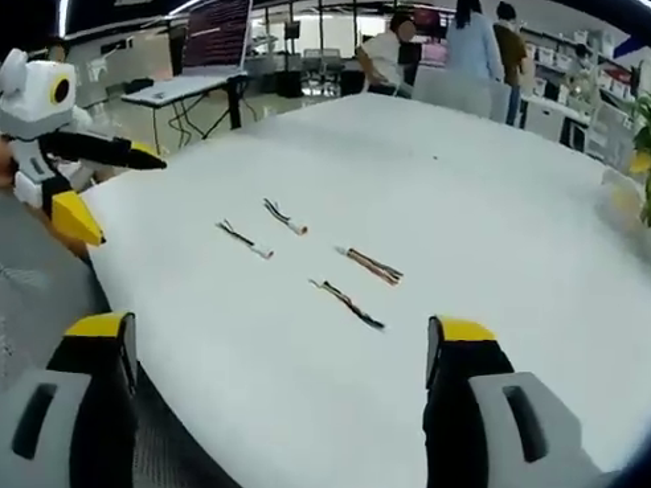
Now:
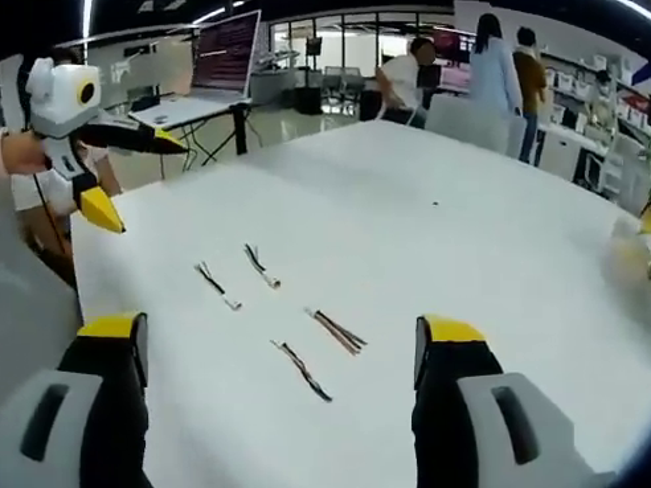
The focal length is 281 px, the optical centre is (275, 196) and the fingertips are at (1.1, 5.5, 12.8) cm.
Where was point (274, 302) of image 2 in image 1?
[304, 246]
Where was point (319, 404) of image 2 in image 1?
[370, 331]
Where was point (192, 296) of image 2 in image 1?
[219, 250]
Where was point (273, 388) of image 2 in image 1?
[322, 324]
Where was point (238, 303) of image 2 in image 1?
[270, 251]
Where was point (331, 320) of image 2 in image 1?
[364, 256]
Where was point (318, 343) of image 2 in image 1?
[356, 277]
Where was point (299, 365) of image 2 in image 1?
[345, 300]
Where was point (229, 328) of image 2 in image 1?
[263, 274]
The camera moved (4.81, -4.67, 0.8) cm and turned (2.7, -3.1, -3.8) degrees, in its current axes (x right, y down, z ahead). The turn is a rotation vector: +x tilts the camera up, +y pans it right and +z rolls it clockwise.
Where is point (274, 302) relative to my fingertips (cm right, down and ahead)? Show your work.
Same point in image 1: (304, 246)
Lens distortion: small
Corrected for the turn = (304, 246) rotated by (-2.7, 3.1, 3.8) degrees = (316, 263)
Disparity in x = 316 - 274 = 42 px
Pixels from centre = 316 - 275 = 41 px
Depth = (focal length × move right - pixels from centre × move ahead) / disparity = (281 × 4.81 - 41 × 0.8) / 42 = (1351.61 - 32.8) / 42 = 1318.81 / 42 = 31.4 cm
Right of the camera ≈ -0.2 cm
Down from the camera ≈ 12.4 cm
Offset = (right, down, depth) - fingertips = (-0.2, 12.4, 31.4) - (1.1, 5.5, 12.8) = (-1.3, 6.9, 18.6) cm
Between the fingers? no
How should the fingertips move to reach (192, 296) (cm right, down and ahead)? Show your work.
Same point in image 1: (219, 250)
Lens distortion: too large to triangulate
Depth by eye ≈ 31.7 cm
Right of the camera ≈ -10.2 cm
Down from the camera ≈ 12.2 cm
Offset = (right, down, depth) - fingertips = (-10.2, 12.2, 31.7) - (1.1, 5.5, 12.8) = (-11.3, 6.7, 18.9) cm
Between the fingers? no
